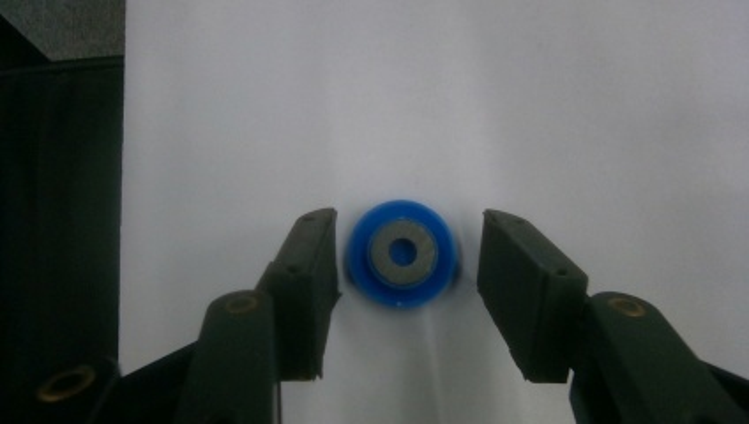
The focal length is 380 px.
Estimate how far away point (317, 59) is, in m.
0.12
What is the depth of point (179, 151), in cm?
11.4
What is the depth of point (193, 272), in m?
0.11
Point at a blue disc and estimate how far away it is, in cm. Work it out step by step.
Pixel: (401, 257)
Edge pixels: (363, 215), (439, 292)
Apparent span = √((439 - 363)² + (292 - 215)²) = 108 px
Actual span ≈ 2.9 cm
Depth = focal length × actual span / apparent span = 380 × 2.9 / 108 = 10.2 cm
